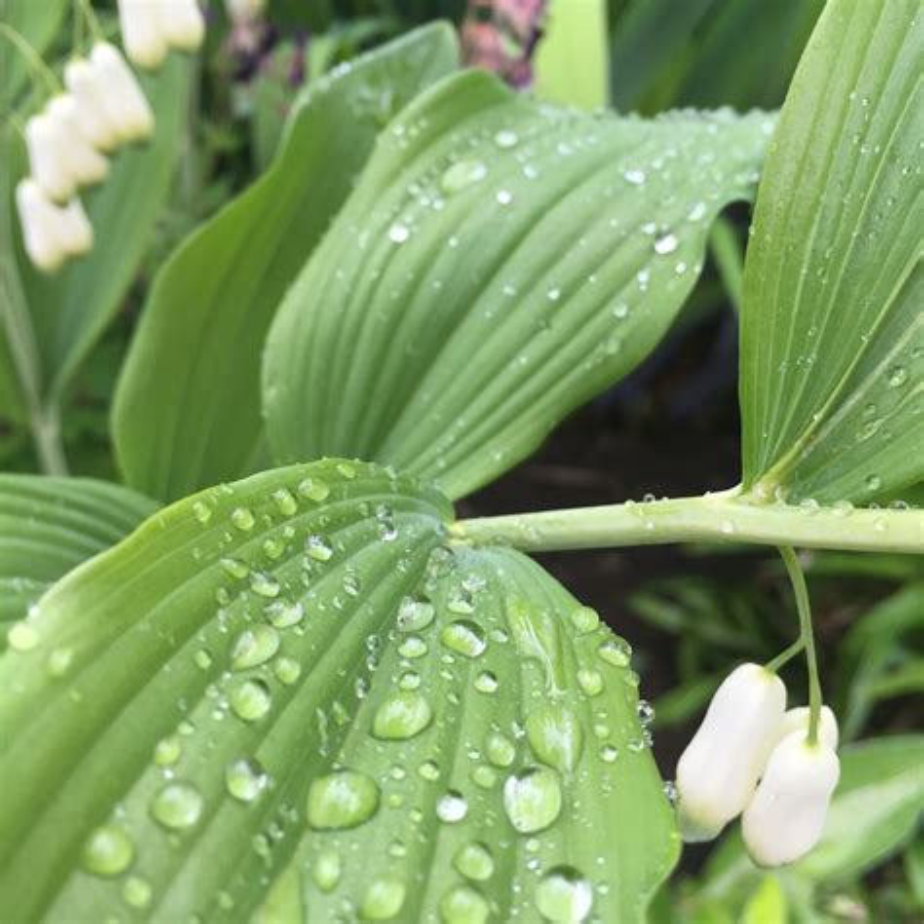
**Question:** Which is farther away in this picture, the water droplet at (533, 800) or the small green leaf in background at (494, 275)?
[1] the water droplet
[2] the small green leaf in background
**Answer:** [2]

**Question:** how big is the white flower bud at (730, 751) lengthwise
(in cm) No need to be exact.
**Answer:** 2 centimetres.

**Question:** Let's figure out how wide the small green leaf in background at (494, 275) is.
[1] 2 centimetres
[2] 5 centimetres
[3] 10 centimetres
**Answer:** [2]

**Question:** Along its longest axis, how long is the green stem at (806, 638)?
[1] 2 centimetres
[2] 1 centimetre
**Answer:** [1]

